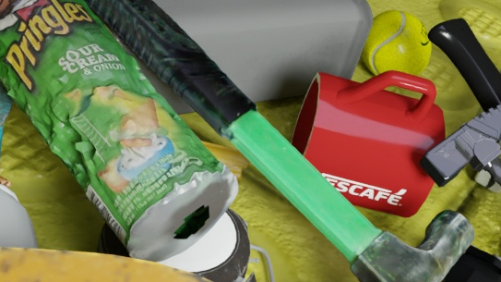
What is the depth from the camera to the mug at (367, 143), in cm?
62.1
